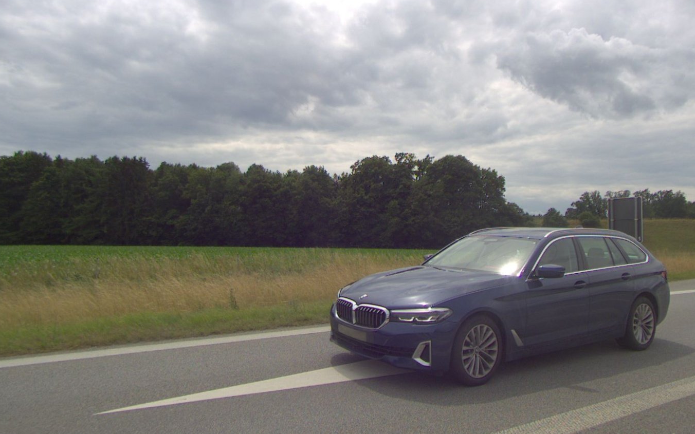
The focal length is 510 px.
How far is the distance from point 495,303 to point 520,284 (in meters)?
0.33

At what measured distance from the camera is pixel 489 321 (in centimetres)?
522

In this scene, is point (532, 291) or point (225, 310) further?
point (225, 310)

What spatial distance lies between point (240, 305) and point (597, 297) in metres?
5.56

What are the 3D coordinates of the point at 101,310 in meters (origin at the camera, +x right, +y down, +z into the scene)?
(-4.78, 1.75, 9.67)

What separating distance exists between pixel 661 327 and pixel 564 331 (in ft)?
7.14

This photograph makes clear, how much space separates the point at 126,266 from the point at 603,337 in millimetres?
17619

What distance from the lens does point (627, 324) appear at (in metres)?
6.60

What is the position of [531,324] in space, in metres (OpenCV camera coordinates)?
(1.91, 1.07, 5.31)

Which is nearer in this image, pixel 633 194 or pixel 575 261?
pixel 575 261

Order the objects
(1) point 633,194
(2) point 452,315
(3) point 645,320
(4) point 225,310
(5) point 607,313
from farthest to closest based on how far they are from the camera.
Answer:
(1) point 633,194 → (4) point 225,310 → (3) point 645,320 → (5) point 607,313 → (2) point 452,315

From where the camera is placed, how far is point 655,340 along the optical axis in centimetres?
678

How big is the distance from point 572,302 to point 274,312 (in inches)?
174

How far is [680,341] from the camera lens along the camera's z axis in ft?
21.8

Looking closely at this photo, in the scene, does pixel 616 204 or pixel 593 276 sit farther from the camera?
pixel 616 204

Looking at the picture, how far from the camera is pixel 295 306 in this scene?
880 centimetres

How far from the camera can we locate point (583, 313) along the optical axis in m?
5.94

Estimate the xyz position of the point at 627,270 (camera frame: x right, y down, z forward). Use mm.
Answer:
(3570, 664, 6557)

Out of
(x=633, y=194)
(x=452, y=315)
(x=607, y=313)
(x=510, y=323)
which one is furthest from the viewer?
(x=633, y=194)

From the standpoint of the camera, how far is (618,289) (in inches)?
249

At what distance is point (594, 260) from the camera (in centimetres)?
602

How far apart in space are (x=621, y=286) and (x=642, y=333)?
4.51 ft

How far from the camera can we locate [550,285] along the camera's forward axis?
18.3 feet
